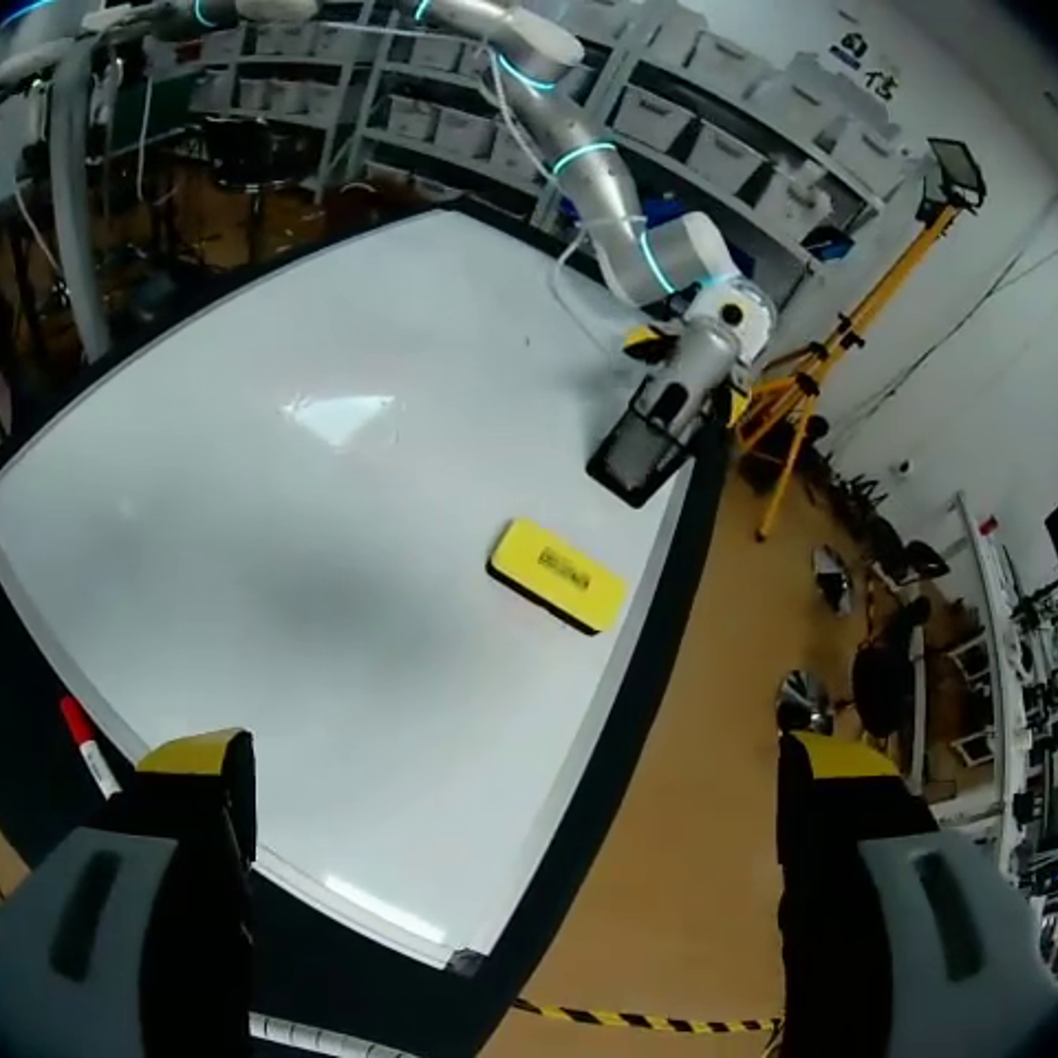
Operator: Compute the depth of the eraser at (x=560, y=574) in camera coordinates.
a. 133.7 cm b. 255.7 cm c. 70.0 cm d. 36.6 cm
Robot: d.
